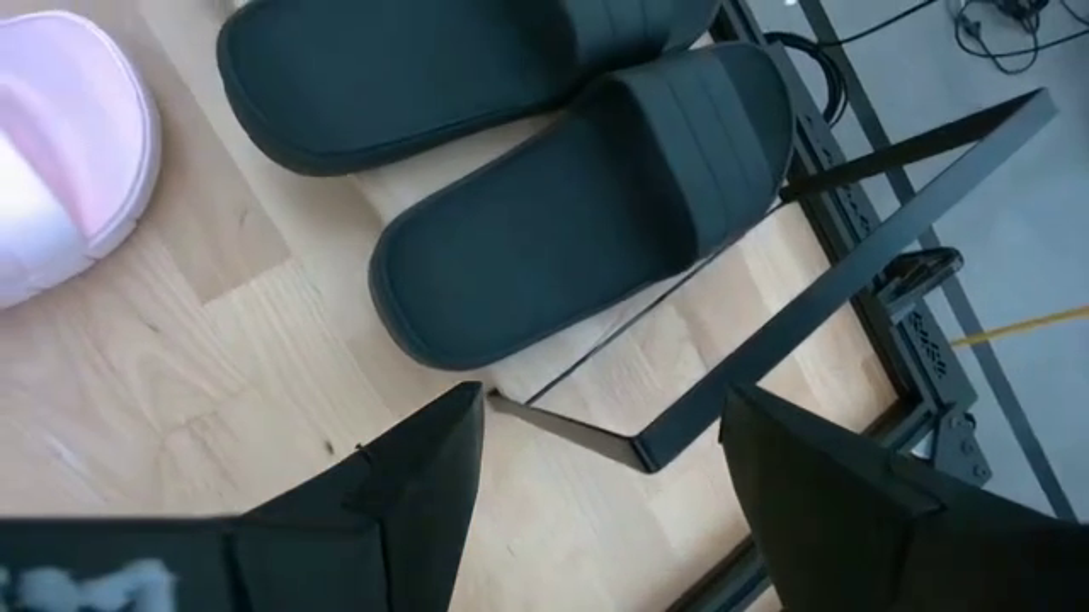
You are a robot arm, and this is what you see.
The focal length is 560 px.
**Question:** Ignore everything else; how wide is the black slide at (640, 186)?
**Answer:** 8.4cm

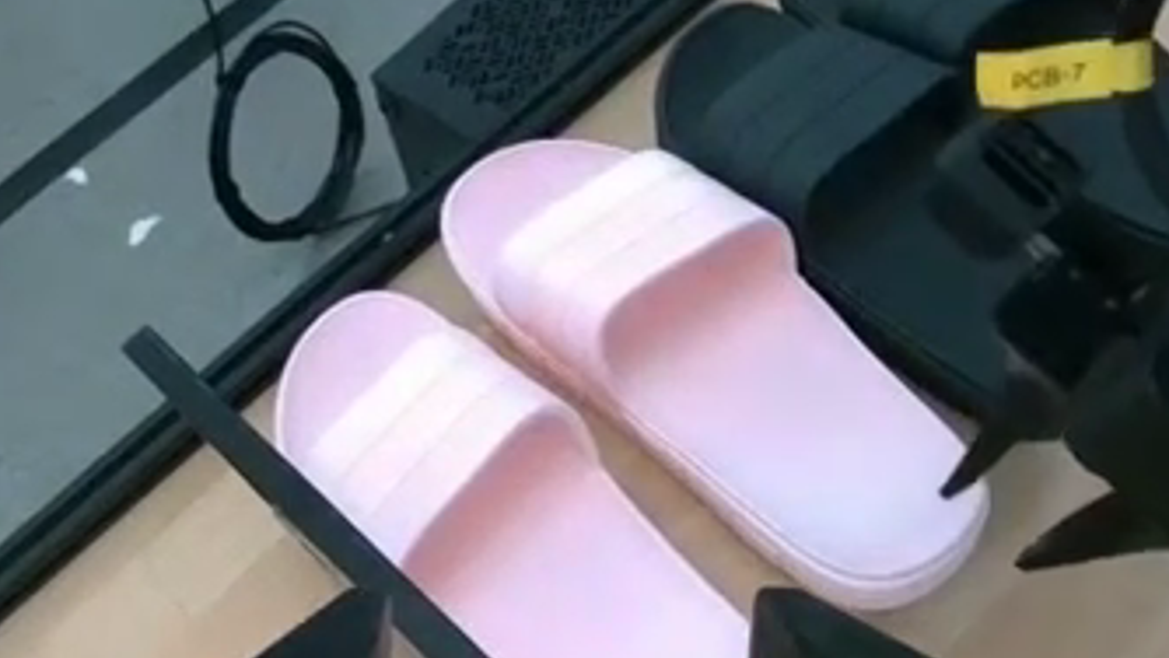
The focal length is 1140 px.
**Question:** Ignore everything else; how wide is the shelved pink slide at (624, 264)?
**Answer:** 8.9cm

